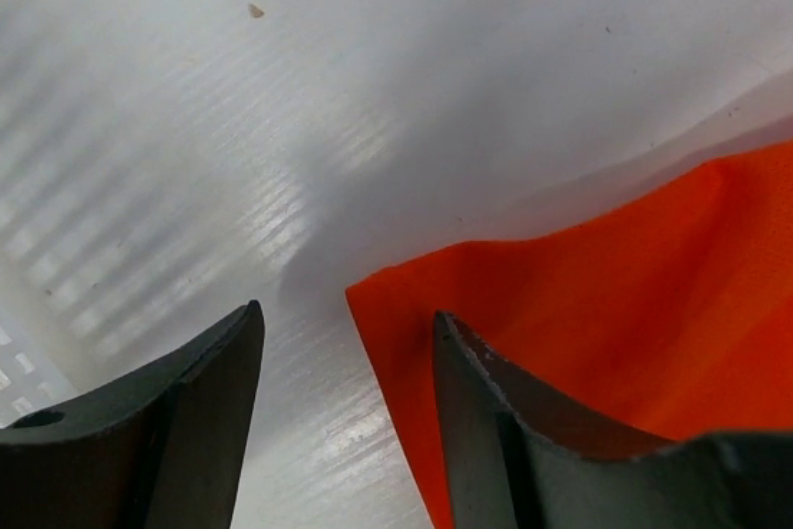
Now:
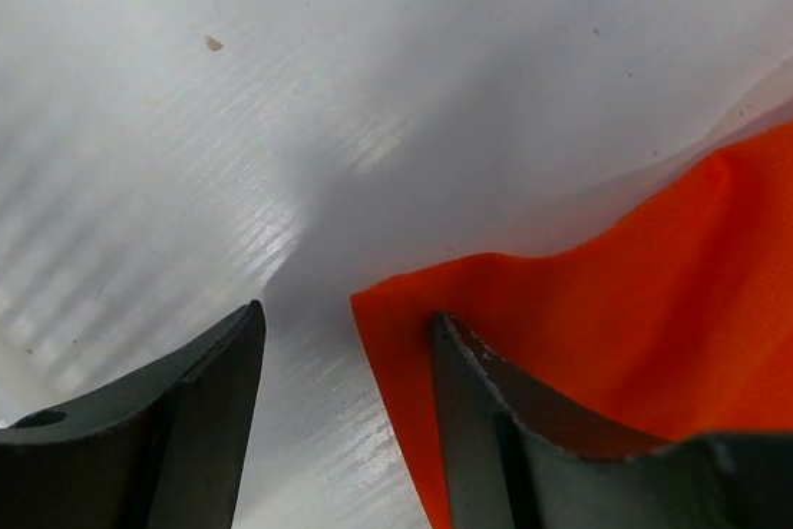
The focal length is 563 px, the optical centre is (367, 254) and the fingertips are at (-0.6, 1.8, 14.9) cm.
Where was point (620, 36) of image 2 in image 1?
[628, 36]
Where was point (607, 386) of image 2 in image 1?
[581, 368]
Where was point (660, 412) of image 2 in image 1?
[631, 394]
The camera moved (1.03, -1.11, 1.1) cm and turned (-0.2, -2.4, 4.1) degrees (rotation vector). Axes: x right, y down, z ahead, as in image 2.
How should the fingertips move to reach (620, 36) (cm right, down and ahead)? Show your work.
In image 1: (628, 36)
Lens distortion: small
Without the rotation = (628, 36) rotated by (0.2, 2.4, -4.1) degrees = (641, 10)
Parallax in y = 10 - 36 = -26 px
Pixels from centre = 10 - 254 = -244 px
Depth = (focal length * move down - pixels from centre * move ahead) / parallax = (563 * (-1.11) - (-244) * 1.1) / (-26) = (-624.93 - (-268.4)) / (-26) = -356.53 / (-26) = 13.7 cm
Right of the camera = (x - centre x) * depth / focal length = (620 - 367) * 13.7 / 563 = 6.2 cm
Down from the camera = (y - centre y) * depth / focal length = (36 - 254) * 13.7 / 563 = -5.3 cm
From the fingertips = (right, down, depth) - fingertips = (6.2, -5.3, 13.7) - (-0.6, 1.8, 14.9) = (6.8, -7.1, -1.2) cm
Between the fingers? no
